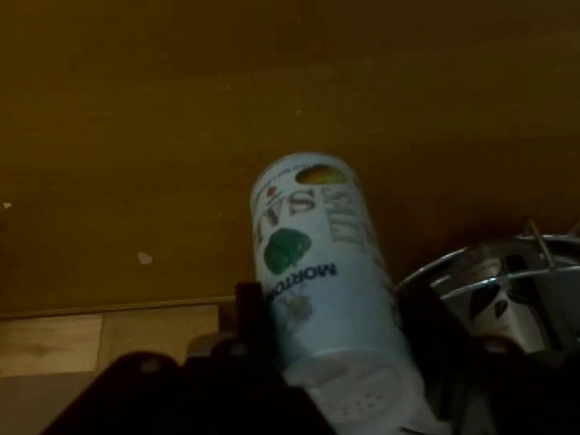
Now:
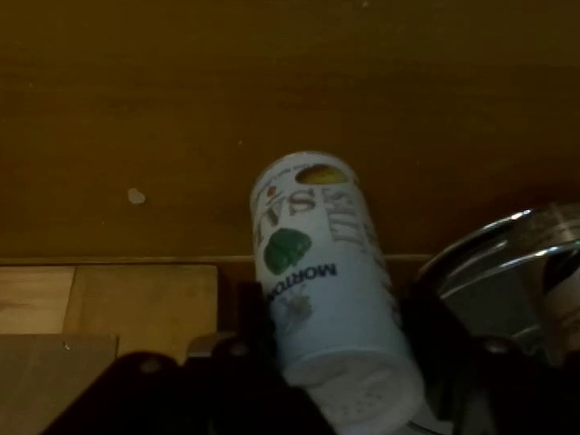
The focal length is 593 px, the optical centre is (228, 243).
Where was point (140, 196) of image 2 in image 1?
[148, 258]
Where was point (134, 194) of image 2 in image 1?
[143, 256]
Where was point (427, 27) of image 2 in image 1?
[350, 122]
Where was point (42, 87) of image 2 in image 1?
[62, 187]
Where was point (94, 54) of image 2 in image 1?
[98, 162]
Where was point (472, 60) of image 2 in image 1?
[392, 141]
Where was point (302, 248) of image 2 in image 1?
moved
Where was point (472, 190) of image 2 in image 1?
[418, 233]
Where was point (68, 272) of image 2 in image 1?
[98, 319]
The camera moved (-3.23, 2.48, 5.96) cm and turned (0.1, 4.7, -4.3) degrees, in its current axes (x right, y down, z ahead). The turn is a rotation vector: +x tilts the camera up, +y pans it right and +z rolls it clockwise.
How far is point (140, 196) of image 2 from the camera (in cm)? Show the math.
Match in image 1: (148, 258)
Lens distortion: small
Corrected for the turn = (148, 258) rotated by (-0.1, -4.7, 4.3) degrees = (97, 251)
Parallax in y = 251 - 196 = 55 px
Pixels from centre = 251 - 243 = 8 px
Depth = (focal length * move down - pixels from centre * move ahead) / parallax = (593 * 2.48 - 8 * 5.96) / 55 = (1470.64 - 47.68) / 55 = 1422.96 / 55 = 25.9 cm
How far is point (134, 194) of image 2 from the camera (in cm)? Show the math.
Match in image 1: (143, 256)
Lens distortion: small
Corrected for the turn = (143, 256) rotated by (-0.1, -4.7, 4.3) degrees = (92, 249)
Parallax in y = 249 - 194 = 55 px
Pixels from centre = 249 - 243 = 6 px
Depth = (focal length * move down - pixels from centre * move ahead) / parallax = (593 * 2.48 - 6 * 5.96) / 55 = (1470.64 - 35.76) / 55 = 1434.88 / 55 = 26.1 cm
